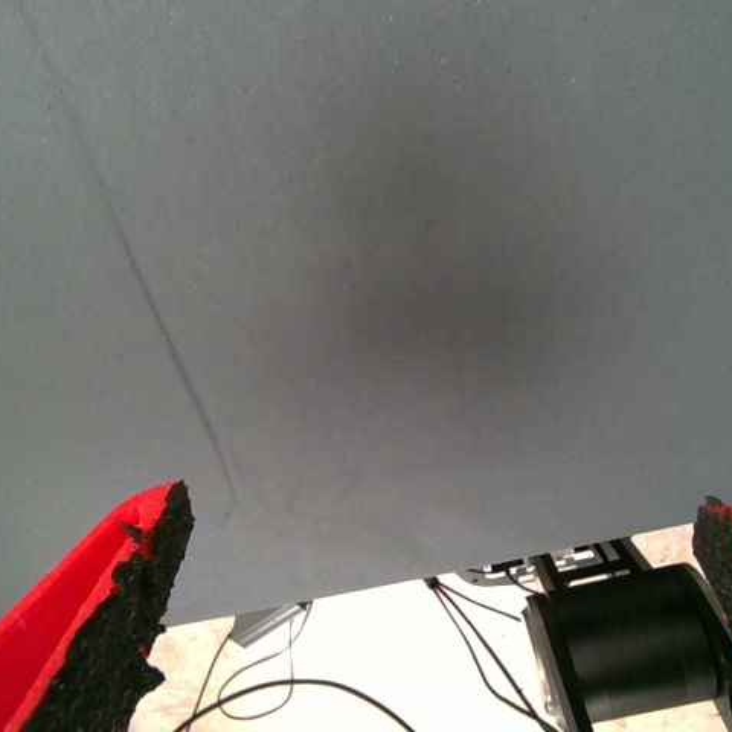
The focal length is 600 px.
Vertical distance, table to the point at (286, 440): 0 centimeters
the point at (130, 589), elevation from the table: 17 centimeters
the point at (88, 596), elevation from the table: 17 centimeters
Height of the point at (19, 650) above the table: 18 centimeters
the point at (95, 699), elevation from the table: 18 centimeters
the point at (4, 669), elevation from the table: 18 centimeters
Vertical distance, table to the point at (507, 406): 0 centimeters
